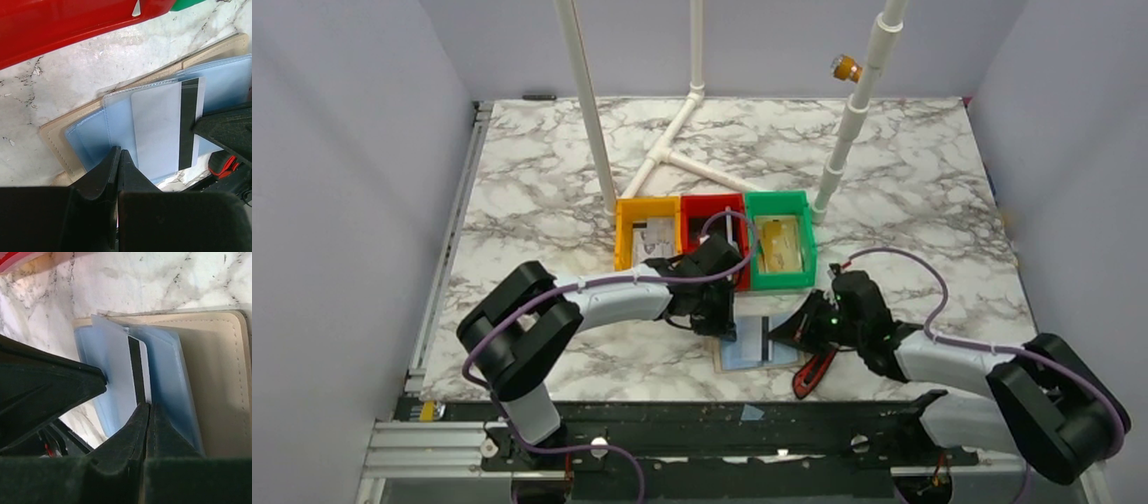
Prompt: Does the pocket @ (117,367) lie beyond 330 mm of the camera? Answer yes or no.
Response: no

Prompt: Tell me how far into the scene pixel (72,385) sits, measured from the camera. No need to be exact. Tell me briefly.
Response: The camera is separated from pixel (72,385) by 194 mm.

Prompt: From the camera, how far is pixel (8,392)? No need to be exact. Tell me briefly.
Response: Pixel (8,392) is at a depth of 183 mm.

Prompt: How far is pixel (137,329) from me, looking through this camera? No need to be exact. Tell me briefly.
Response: In this image, the depth of pixel (137,329) is roughly 145 mm.

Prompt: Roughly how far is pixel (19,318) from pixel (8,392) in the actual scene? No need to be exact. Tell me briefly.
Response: Taking depth into account, pixel (19,318) and pixel (8,392) are 219 mm apart.

